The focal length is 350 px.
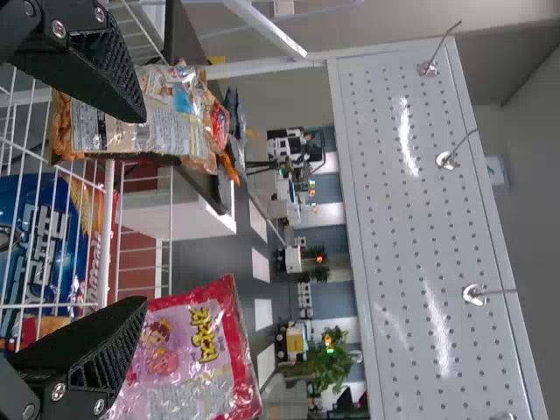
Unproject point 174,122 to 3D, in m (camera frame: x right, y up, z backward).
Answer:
(-0.147, 0.116, -0.462)

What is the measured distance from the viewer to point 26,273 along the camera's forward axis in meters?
0.429

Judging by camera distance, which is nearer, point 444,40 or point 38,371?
point 38,371

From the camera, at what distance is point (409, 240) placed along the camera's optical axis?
0.448 m

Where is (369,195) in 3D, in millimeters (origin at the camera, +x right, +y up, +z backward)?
(116, 17, -468)

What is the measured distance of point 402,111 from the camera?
494 mm

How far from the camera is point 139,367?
1.243 ft

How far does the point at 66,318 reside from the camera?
0.391m

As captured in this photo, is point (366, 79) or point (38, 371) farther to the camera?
point (366, 79)

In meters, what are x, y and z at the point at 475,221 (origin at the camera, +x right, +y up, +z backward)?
(0.248, -0.018, -0.444)

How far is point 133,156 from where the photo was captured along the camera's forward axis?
445 millimetres

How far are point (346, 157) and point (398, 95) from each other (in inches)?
4.84

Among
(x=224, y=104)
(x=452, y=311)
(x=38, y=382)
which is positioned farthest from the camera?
(x=224, y=104)

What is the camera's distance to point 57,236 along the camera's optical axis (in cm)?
45.9

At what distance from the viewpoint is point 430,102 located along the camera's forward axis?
0.494m

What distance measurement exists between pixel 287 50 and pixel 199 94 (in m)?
0.148

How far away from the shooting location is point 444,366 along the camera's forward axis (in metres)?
0.405

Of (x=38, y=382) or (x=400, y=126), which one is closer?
(x=38, y=382)

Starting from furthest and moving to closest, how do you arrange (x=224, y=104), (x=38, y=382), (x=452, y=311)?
1. (x=224, y=104)
2. (x=452, y=311)
3. (x=38, y=382)

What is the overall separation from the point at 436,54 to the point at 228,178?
145.6cm

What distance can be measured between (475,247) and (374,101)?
0.800 ft

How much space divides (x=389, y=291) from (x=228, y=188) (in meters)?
1.552

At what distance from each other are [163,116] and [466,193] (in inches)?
16.34
